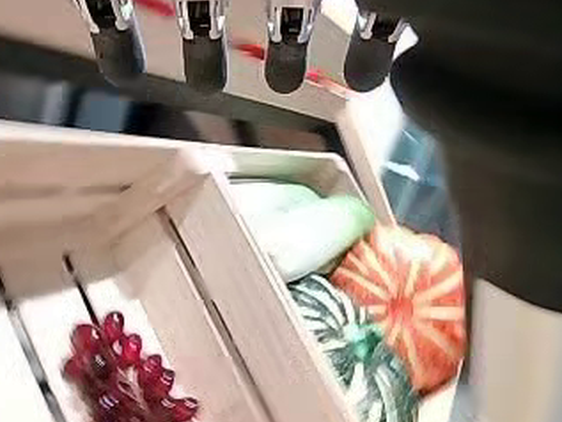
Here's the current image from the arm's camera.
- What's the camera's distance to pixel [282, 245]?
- around 53.5 centimeters
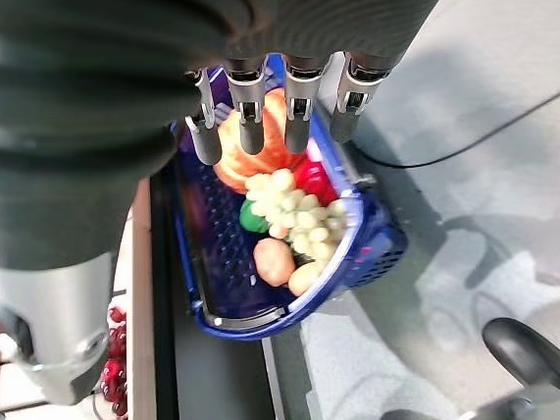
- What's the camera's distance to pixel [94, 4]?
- around 4.2 centimeters
